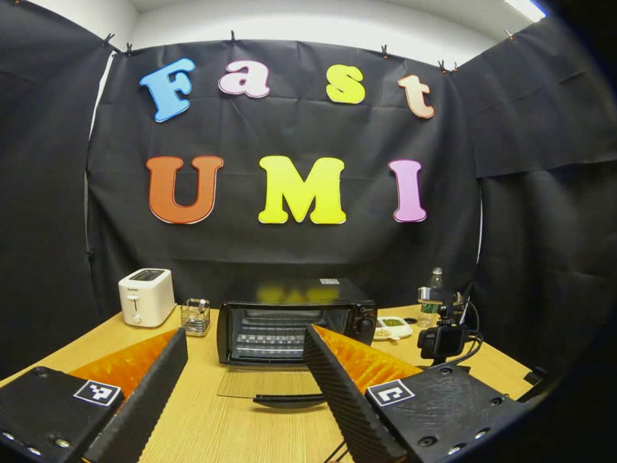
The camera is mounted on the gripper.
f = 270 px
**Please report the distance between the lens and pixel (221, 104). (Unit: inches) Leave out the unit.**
35.5

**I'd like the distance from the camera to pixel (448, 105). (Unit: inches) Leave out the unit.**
40.6

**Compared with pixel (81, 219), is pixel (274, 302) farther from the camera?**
No.

